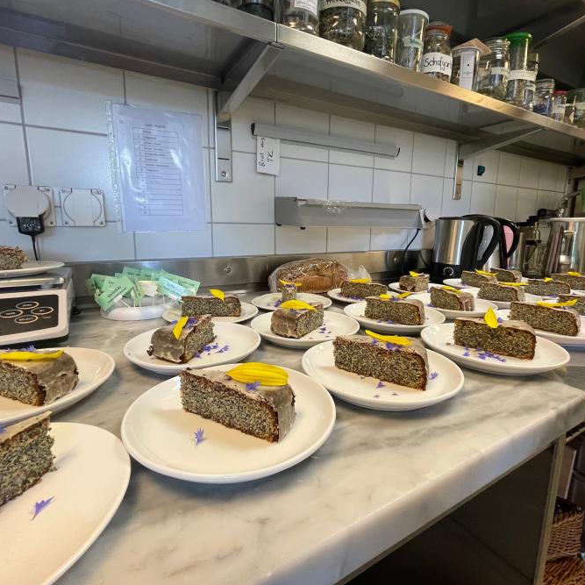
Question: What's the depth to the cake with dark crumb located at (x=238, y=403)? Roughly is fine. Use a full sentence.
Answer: The cake with dark crumb located at (x=238, y=403) has a depth from the camera of 37 centimeters.

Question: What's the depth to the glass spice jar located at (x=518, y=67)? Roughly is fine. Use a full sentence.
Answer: The glass spice jar located at (x=518, y=67) has a depth from the camera of 87 centimeters.

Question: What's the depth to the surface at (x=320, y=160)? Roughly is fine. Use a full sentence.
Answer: The surface at (x=320, y=160) has a depth from the camera of 92 centimeters.

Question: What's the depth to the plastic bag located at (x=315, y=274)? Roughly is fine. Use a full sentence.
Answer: The plastic bag located at (x=315, y=274) has a depth from the camera of 85 centimeters.

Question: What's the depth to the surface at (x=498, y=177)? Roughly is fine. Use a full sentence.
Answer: The surface at (x=498, y=177) has a depth from the camera of 126 centimeters.

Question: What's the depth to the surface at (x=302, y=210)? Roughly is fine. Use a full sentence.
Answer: The surface at (x=302, y=210) has a depth from the camera of 80 centimeters.

